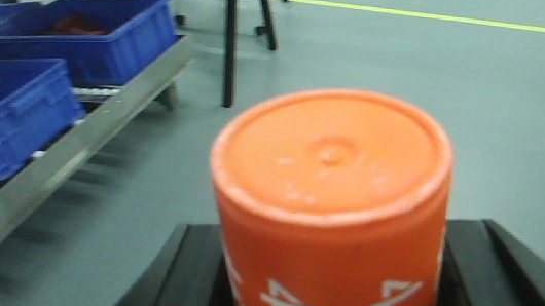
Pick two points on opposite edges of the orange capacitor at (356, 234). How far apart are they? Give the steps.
True size ≈ 3.9 cm
Edges: (221, 234), (444, 234)
Size in pixels = 444 - 221 = 223 px
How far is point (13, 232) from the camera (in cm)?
153.5
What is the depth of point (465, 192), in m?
1.686
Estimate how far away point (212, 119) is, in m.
2.030
